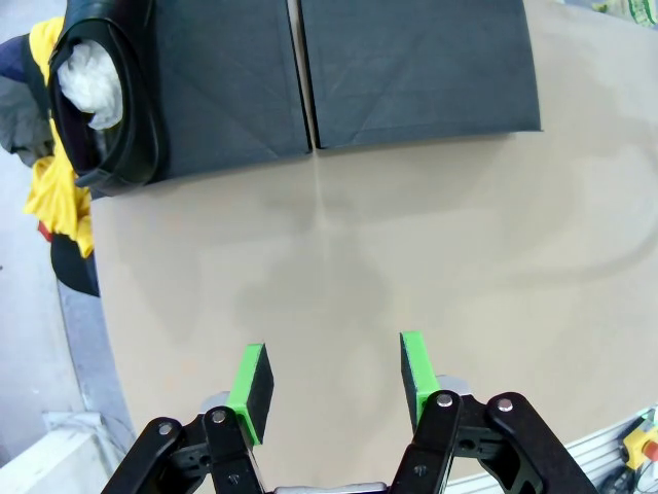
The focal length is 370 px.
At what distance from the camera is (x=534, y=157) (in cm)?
37.0

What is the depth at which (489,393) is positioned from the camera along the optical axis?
380mm

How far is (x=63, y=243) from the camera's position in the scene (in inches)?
30.72

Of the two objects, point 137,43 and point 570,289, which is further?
point 570,289

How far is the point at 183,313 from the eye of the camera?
14.56 inches

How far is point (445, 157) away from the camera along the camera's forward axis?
36.8cm

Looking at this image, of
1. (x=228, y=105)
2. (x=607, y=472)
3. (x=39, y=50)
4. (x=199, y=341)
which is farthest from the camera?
(x=607, y=472)

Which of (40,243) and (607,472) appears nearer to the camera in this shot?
(607,472)

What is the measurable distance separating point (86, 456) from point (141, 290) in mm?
1385

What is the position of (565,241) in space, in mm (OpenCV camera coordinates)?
(269, -14, 375)

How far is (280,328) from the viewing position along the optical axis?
0.372m

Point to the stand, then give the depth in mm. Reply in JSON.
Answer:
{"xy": [422, 72], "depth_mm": 291}

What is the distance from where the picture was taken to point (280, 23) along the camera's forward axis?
0.271 m

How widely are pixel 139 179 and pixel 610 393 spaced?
600 millimetres

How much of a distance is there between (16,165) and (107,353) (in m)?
0.967

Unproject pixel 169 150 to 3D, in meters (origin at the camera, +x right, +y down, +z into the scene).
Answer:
(-0.143, -0.089, 0.296)

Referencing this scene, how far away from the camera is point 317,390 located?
0.376m

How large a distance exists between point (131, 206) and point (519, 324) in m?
0.448
